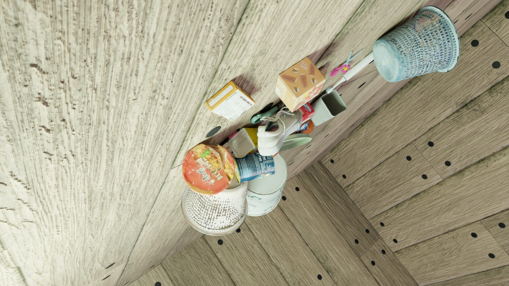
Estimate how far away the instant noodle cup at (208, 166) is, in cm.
99.6
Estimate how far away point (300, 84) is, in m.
0.896
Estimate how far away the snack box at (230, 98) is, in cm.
81.9
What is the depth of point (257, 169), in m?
1.010
